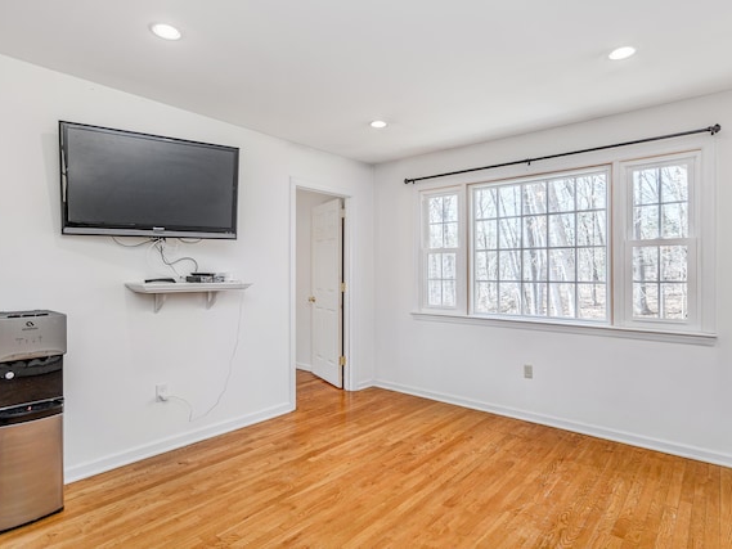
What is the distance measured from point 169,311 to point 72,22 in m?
1.87

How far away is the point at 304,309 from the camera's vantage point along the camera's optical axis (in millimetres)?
5836

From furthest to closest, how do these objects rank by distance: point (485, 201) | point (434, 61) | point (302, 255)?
point (302, 255), point (485, 201), point (434, 61)

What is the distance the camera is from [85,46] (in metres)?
2.41

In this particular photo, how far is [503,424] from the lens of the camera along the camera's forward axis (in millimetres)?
3794

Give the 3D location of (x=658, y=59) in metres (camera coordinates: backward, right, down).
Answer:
(-2.53, 1.68, -1.24)

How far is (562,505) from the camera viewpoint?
248cm

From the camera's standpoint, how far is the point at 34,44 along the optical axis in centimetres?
240

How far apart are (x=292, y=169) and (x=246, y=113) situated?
81cm

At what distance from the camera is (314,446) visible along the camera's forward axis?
10.9ft

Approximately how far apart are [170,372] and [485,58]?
2.99 metres

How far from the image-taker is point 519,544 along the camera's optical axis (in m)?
2.14

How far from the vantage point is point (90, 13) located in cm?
209

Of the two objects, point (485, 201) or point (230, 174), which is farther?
point (485, 201)

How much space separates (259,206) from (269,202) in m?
0.12

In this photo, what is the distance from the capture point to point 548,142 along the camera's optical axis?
3790mm

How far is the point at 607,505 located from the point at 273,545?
1.84 metres

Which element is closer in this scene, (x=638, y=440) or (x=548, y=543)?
(x=548, y=543)

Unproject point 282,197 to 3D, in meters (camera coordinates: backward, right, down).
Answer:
(-4.04, -0.76, -0.71)

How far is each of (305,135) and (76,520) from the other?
10.3 feet

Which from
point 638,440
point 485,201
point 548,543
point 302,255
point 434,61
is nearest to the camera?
point 548,543

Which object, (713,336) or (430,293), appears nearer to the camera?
(713,336)

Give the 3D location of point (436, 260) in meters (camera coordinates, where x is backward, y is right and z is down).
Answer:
(-4.64, 0.75, -0.15)
